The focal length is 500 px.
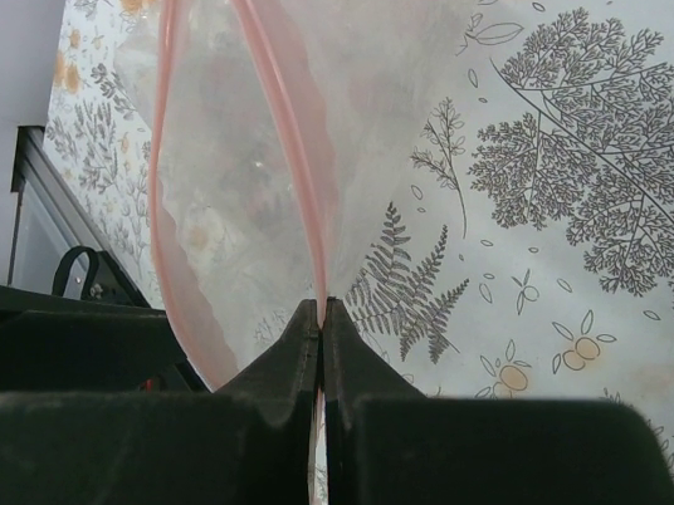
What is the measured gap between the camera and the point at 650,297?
0.190 meters

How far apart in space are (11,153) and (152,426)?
677mm

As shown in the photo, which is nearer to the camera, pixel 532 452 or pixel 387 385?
pixel 532 452

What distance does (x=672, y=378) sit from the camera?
0.189 m

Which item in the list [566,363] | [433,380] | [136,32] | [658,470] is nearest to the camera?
[658,470]

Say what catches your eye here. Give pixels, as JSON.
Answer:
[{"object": "zip-top bag", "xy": [239, 130]}]

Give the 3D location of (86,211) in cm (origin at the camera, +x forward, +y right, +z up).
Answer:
(49.6, -25.6, 4.2)

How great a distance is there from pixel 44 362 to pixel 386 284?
16.6 cm

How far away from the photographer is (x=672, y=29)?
17.5cm

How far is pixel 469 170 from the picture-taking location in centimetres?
23.0

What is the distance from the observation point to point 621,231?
19.3cm

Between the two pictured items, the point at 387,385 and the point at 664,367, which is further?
the point at 664,367

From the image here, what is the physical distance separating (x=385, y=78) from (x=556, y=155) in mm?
84

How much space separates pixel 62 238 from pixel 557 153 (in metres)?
0.526

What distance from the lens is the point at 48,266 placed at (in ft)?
1.919

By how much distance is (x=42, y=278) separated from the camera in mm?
602

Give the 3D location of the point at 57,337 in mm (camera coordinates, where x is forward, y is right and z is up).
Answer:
(157, -90, -27)

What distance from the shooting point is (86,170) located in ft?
1.587
